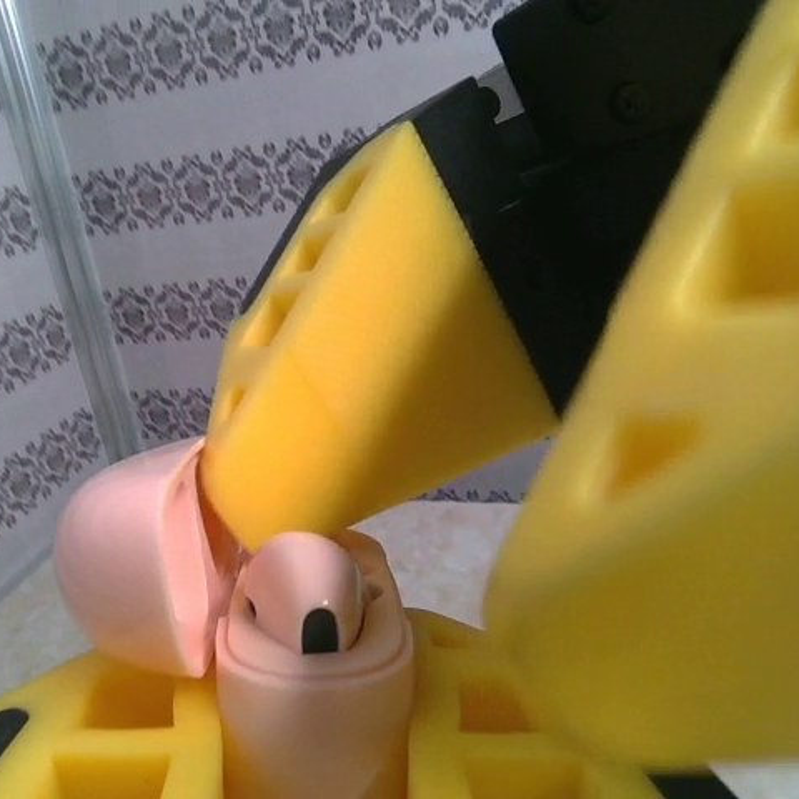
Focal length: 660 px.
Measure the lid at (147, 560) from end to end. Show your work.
Actual size ~ 2.3 cm
Edge pixels: (115, 465), (187, 675)
Size in pixels = sqrt((187 - 115)**2 + (675 - 465)**2) = 222 px
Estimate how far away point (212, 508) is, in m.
0.082
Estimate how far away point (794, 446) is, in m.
0.030
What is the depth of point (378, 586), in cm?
7.5
